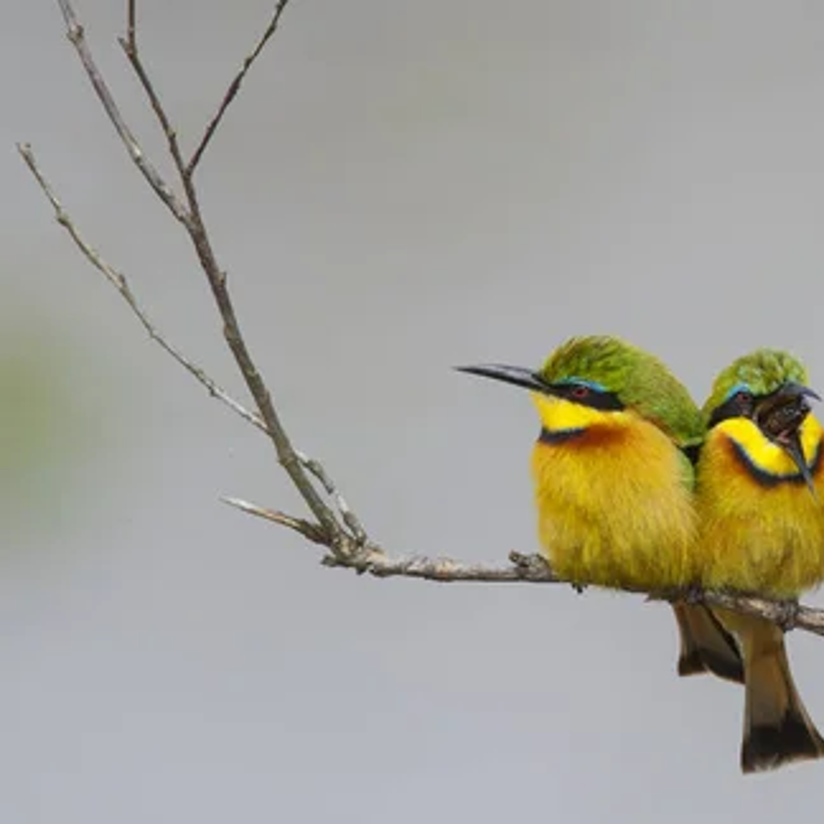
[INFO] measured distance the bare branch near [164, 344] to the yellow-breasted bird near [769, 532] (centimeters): 20.0
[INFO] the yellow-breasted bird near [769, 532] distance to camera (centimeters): 91.1
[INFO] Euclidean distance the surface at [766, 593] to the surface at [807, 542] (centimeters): 2.3
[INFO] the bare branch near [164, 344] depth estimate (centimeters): 85.4
